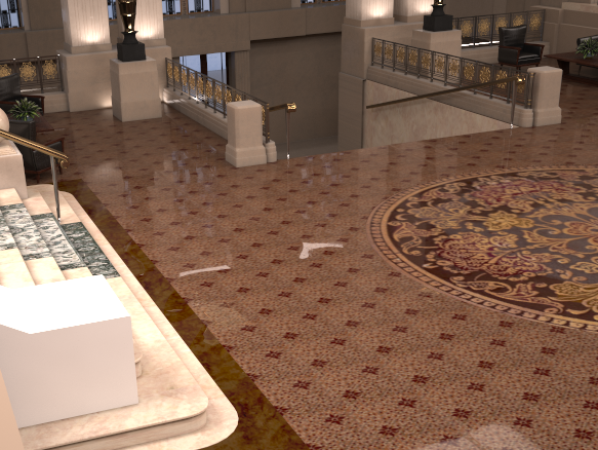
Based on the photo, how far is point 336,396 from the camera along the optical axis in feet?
21.3

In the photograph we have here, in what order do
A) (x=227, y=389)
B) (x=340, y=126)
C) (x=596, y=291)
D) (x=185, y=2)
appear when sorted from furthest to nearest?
(x=185, y=2) → (x=340, y=126) → (x=596, y=291) → (x=227, y=389)

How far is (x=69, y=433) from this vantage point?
5705mm

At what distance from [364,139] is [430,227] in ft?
29.9

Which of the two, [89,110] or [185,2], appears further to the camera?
[185,2]

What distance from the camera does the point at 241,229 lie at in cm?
1000

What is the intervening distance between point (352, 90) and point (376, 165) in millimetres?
6872

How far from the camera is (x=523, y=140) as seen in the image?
13.6 m

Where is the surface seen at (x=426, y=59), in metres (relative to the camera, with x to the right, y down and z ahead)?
(2.23, -2.91, 16.75)

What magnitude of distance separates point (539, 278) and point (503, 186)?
3.00 metres

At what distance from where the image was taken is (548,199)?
10.9 metres

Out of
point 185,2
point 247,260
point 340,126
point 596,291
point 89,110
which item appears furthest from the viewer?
point 185,2

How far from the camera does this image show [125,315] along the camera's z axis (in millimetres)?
5864

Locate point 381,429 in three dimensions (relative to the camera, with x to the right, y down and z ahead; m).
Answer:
(0.55, 1.38, 6.05)

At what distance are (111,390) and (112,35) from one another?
18.2m

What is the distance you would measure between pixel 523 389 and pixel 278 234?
388 centimetres

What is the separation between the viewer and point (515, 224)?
33.0 ft

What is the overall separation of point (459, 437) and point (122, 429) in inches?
87.3

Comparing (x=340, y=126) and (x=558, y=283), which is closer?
(x=558, y=283)

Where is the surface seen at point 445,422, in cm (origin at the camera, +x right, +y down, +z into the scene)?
(99, 134, 614)

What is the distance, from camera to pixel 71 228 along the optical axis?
9.64m

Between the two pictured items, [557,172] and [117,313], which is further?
[557,172]

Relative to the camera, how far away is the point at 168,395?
244 inches
